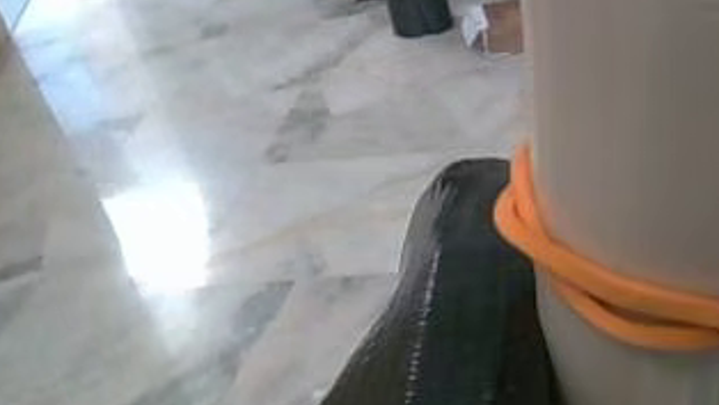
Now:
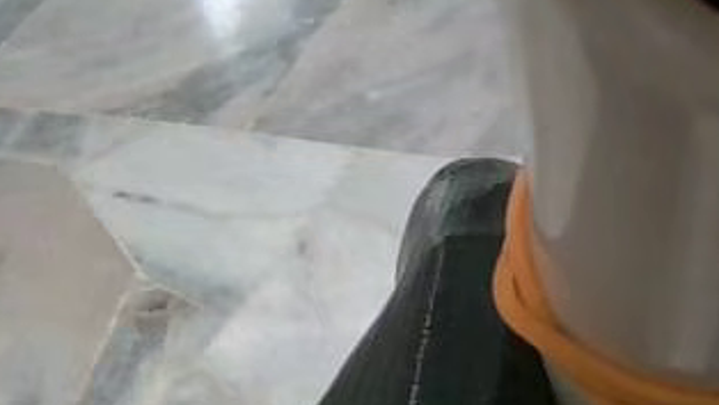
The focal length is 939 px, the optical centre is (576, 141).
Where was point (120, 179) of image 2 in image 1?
out of view
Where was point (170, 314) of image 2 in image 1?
out of view
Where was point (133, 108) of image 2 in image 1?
out of view
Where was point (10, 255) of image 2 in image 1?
out of view
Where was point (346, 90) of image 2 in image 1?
[290, 394]
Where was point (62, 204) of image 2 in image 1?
out of view
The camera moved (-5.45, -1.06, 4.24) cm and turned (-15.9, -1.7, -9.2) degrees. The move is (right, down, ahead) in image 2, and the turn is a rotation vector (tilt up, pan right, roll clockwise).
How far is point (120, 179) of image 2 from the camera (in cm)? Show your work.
In image 1: out of view, so can't triangulate
Depth by eye ≈ 109.6 cm
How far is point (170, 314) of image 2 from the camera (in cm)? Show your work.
In image 1: out of view, so can't triangulate
Depth by eye ≈ 97.2 cm
